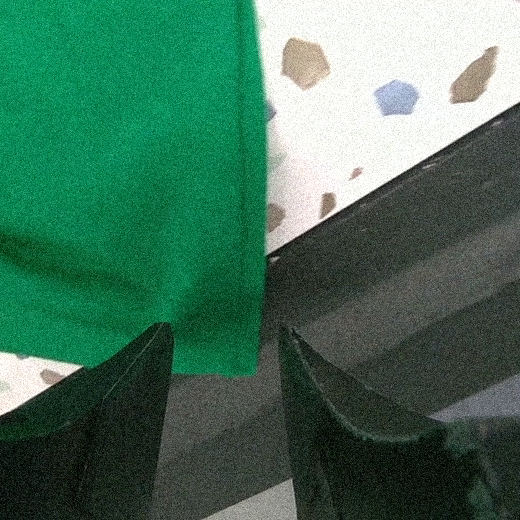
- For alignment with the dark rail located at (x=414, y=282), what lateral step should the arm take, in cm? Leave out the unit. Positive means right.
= 7.5
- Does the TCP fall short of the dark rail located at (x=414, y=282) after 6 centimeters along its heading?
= no
